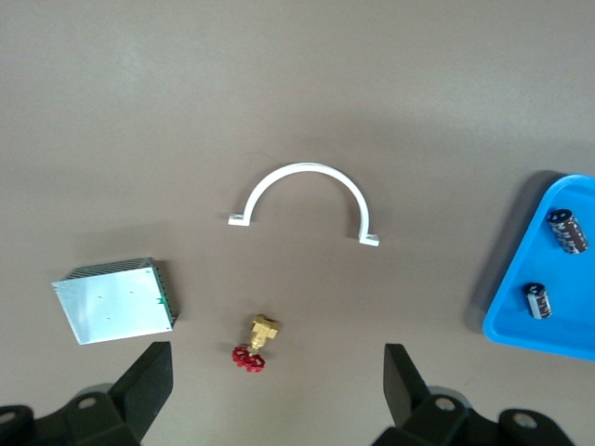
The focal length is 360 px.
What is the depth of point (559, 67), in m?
0.440
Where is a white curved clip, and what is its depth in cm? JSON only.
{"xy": [236, 218], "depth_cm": 45.9}
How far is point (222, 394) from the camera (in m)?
0.578
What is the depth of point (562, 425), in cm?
64.8
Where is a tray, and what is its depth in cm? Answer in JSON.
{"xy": [567, 274], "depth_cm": 53.9}
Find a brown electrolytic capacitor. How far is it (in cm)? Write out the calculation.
Position in the image: (564, 227)
Endpoints: (556, 210), (579, 253)
Apparent span = sqrt((579 - 556)**2 + (253 - 210)**2) = 49 px
Physical span ~ 6.7 cm
Distance from the camera = focal length * physical span / apparent span = 360 * 6.7 / 49 = 49.2 cm
